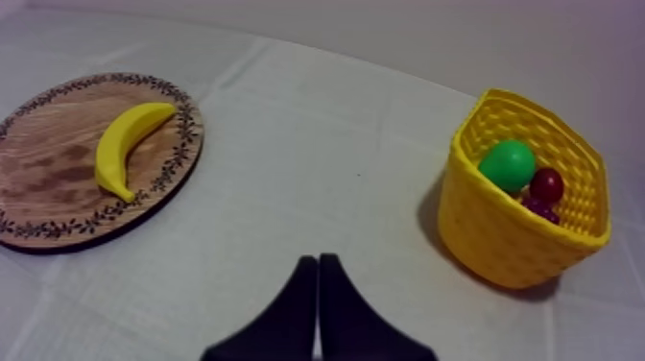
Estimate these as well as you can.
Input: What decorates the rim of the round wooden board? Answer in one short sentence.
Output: A dark pattern of leafy vines runs around its rim.
Input: Please compare point 631,117 and the green fruit located at 508,162 and say which is nearer to the camera.
Output: The green fruit located at 508,162.
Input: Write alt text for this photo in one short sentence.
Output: A toy-like banana rests on a round wooden board, across a pale table from a basket holding a few colourful items.
Input: How much distance separates the camera from the point located at 547,184?
Output: ~0.39 meters.
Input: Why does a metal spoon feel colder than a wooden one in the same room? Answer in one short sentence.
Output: Metal conducts heat away from your hand faster than wood does.
Input: Is point 38,86 in excess of 0.3 meters from the lens? (Y/N)
Output: Y.
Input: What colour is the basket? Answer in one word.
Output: Yellow
